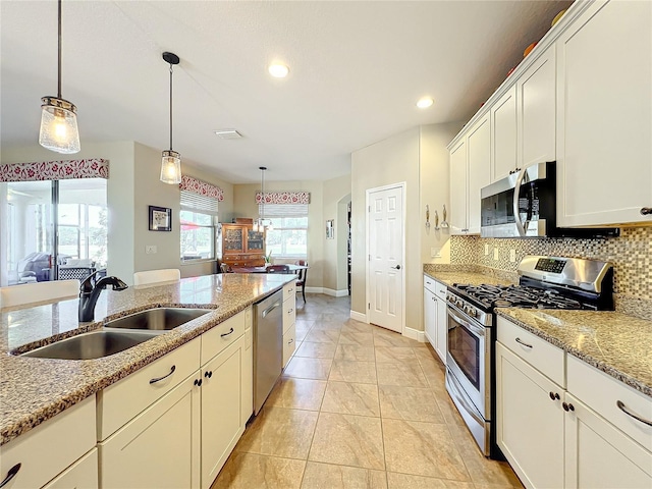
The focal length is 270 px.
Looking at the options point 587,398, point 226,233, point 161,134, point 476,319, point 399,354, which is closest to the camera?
point 587,398

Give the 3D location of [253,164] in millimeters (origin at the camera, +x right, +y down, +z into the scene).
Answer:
(-1390, -1526, 5090)

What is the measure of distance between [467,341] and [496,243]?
4.63ft

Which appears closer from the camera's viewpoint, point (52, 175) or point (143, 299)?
point (143, 299)

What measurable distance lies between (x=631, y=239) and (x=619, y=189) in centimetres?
49

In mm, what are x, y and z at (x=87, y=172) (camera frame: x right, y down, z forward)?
(-3480, -1046, 3885)

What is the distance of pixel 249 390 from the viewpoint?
5.69ft

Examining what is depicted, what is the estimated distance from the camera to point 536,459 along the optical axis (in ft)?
3.90

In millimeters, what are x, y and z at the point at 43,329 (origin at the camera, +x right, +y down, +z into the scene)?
(-1187, 357, 1120)

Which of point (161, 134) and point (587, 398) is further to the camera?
point (161, 134)

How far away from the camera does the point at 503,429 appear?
57.7 inches

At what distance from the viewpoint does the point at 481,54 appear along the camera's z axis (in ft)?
6.73

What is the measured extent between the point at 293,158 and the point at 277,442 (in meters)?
4.14

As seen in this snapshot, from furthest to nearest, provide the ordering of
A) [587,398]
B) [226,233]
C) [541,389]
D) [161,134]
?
[226,233], [161,134], [541,389], [587,398]

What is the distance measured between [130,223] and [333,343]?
3.33m

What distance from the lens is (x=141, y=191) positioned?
156 inches

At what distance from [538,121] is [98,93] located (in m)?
3.70

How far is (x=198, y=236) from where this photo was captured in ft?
18.5

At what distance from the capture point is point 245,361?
167cm

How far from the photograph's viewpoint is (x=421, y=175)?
3.35 m

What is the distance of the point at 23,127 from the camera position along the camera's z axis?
11.0 ft

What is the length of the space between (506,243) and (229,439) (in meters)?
2.75

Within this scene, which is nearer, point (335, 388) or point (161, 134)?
point (335, 388)
